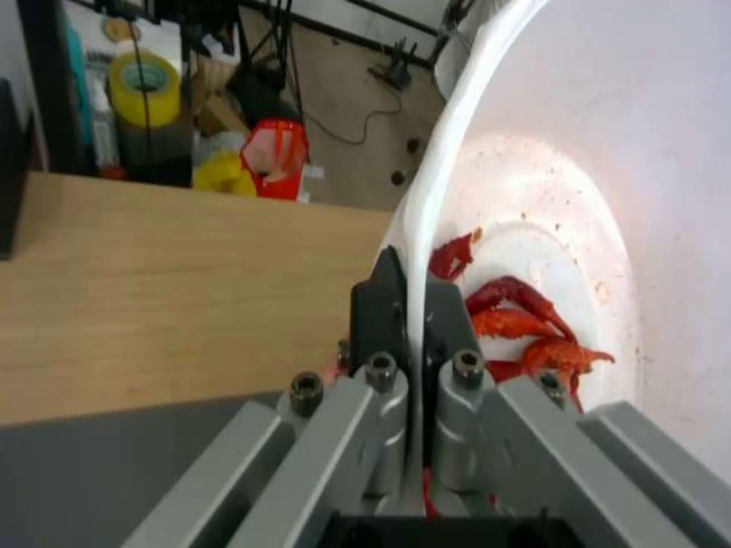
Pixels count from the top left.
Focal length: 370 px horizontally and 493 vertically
**Which is closer to where the photo was taken from, the spot at pixel (387,86) or the spot at pixel (92,331)?**
spot at pixel (92,331)

**I wonder if the spot at pixel (204,57) is further away from the camera than the spot at pixel (686,133). (Y/N)**
Y

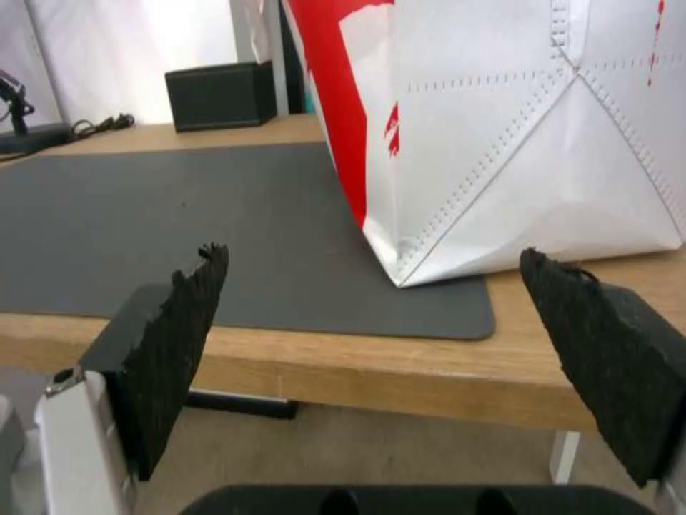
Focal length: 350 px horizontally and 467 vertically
**Which is closer to where the photo was taken from, the spot at pixel (241,252) or the spot at pixel (97,56)?**
spot at pixel (241,252)

**I wonder if the spot at pixel (627,402) is further away from the camera than the spot at pixel (316,420). (Y/N)**
N

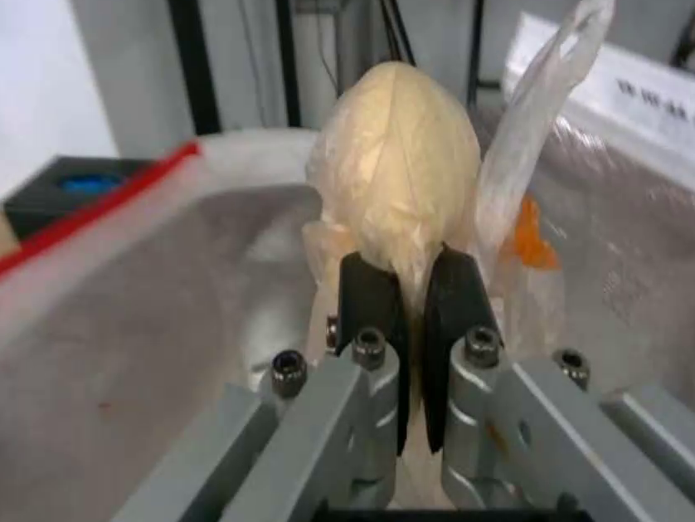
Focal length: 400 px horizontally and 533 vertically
**Which is closer to where the photo was taken from, the spot at pixel (90,33) or the spot at pixel (469,337)?**
spot at pixel (469,337)

**I wonder if the spot at pixel (103,262) is further away from the camera than the spot at pixel (463,38). (Y/N)**
N

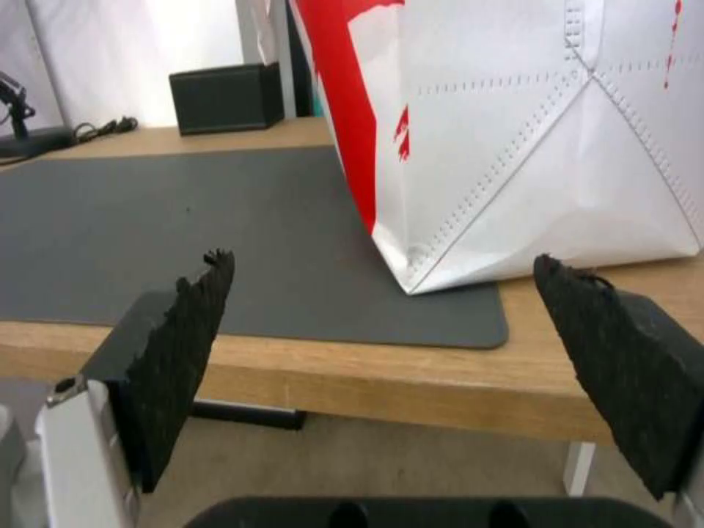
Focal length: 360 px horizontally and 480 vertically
**Which is closer to where the photo was taken from, the spot at pixel (456,223) or the spot at pixel (543,70)?**
spot at pixel (543,70)

**I wonder if the spot at pixel (208,433) is further away from the camera than the spot at pixel (666,202). (Y/N)**
Y

